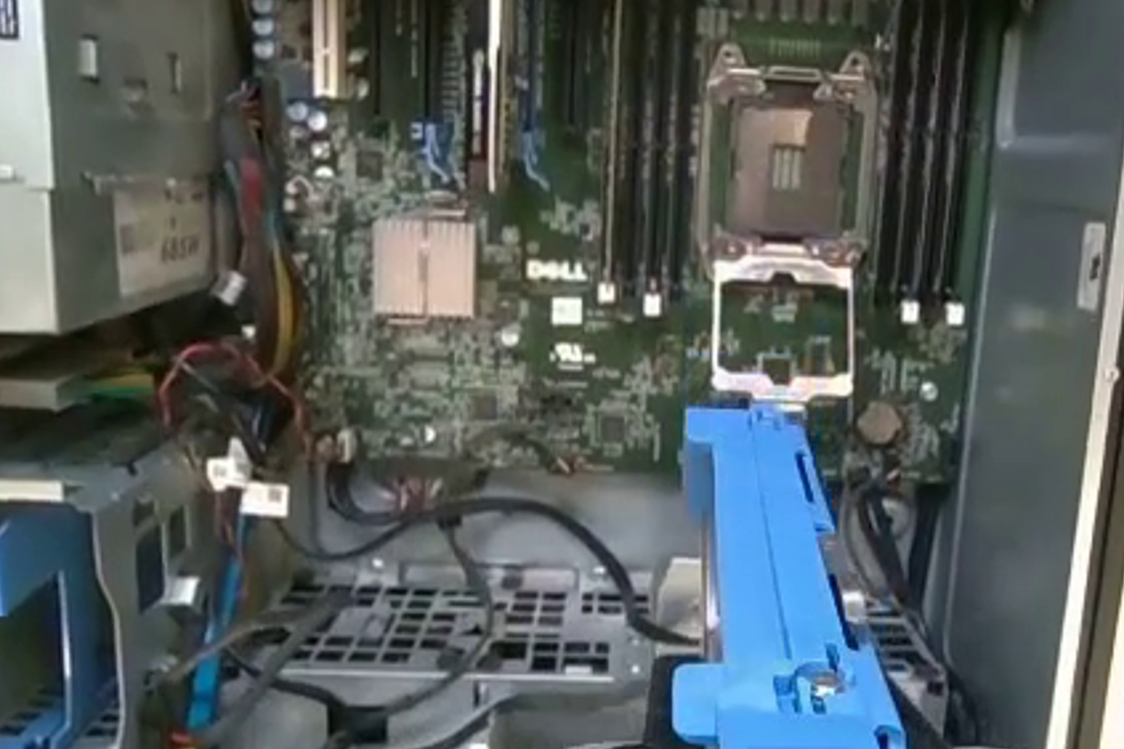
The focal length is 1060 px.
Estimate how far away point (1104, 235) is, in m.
0.36
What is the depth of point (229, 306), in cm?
46.7
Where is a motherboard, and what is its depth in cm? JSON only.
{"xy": [625, 70], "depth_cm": 45.7}
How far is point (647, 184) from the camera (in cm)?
46.9
